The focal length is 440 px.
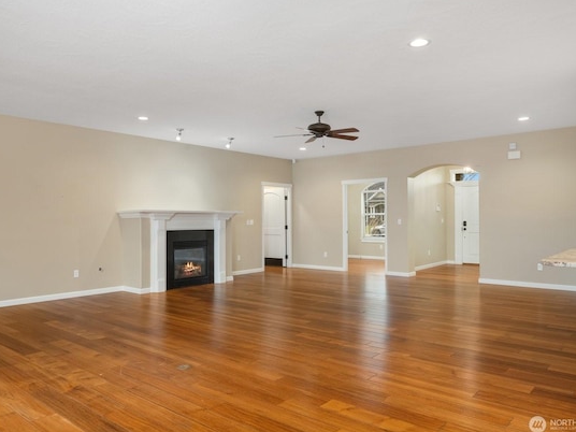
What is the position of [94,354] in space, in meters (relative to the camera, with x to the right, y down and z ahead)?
(-1.73, 1.23, 3.81)

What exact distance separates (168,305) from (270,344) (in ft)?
7.86

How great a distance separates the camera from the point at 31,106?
5.51 metres

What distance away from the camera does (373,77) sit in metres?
4.62

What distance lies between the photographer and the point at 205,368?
11.4 ft

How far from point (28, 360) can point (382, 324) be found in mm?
3534

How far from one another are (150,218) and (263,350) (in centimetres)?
388

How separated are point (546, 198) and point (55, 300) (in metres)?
8.04

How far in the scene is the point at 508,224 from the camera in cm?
789

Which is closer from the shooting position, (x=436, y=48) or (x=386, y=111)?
(x=436, y=48)

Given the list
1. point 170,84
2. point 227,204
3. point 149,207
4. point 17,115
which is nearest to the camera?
point 170,84

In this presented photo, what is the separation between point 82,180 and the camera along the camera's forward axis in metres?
6.75

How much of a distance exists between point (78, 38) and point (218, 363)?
9.48 ft

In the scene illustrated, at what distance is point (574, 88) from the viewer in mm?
5169

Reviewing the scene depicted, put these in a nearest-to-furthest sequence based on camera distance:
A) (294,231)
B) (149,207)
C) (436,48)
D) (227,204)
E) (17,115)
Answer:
(436,48) → (17,115) → (149,207) → (227,204) → (294,231)

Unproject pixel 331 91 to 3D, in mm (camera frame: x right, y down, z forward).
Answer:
(503, -1448, 5108)

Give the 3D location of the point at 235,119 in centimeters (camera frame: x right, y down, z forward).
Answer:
(-77, -141, 638)

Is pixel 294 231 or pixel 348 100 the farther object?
pixel 294 231

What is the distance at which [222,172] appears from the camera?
29.9 feet

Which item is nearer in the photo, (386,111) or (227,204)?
(386,111)

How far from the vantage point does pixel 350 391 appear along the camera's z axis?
119 inches

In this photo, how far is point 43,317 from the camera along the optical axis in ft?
17.1

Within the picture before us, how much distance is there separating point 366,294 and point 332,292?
0.56 metres
